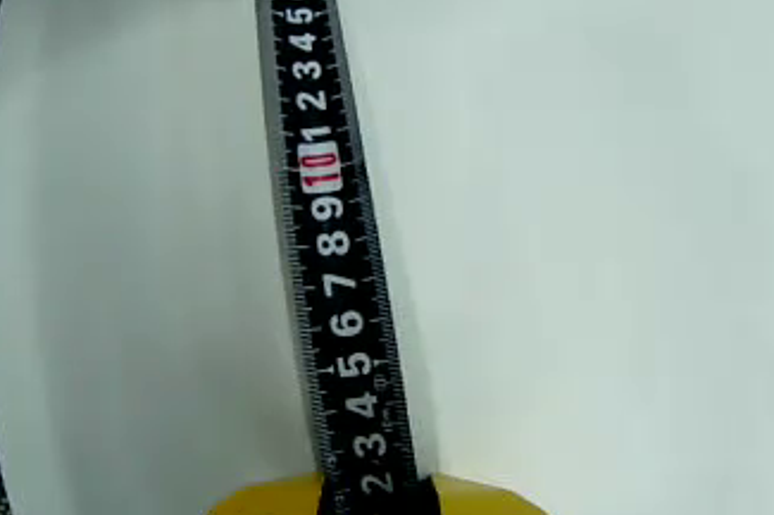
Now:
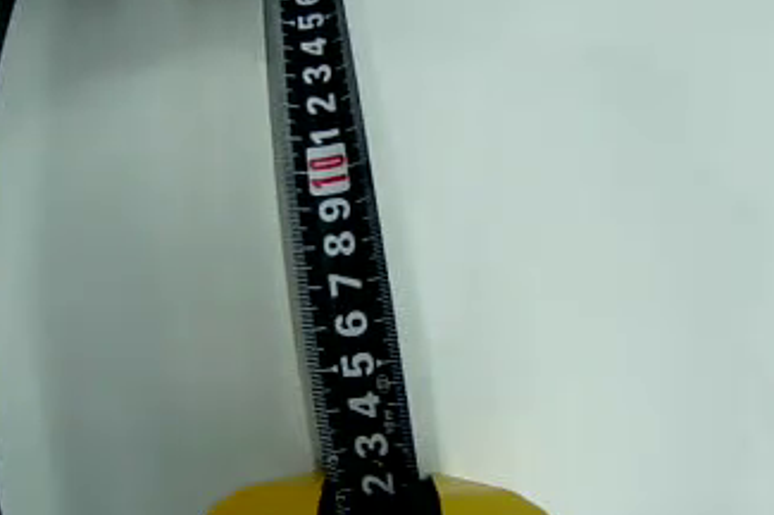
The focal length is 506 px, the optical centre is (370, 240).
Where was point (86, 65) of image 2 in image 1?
[80, 24]
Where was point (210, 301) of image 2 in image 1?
[210, 236]
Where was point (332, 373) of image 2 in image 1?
moved
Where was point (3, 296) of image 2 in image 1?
[2, 255]
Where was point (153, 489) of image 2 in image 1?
[157, 439]
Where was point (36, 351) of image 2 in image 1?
[36, 306]
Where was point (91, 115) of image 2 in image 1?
[86, 69]
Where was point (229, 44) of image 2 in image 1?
out of view
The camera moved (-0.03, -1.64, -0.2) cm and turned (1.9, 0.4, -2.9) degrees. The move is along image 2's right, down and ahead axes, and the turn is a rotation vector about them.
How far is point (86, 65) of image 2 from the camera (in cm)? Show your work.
Match in image 1: (80, 24)
Lens distortion: too large to triangulate
Estimated depth: about 16.1 cm
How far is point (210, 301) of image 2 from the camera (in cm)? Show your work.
Match in image 1: (210, 236)
Lens distortion: small
Corrected for the turn = (210, 236) rotated by (-1.9, -0.4, 2.9) degrees = (206, 245)
Shift in y = 245 - 301 = -56 px
Pixels from centre = 245 - 240 = 5 px
Depth = (focal length * move down - pixels from centre * move ahead) / shift = (506 * (-1.64) - 5 * (-0.2)) / (-56) = (-829.84 - (-1)) / (-56) = -828.84 / (-56) = 14.8 cm
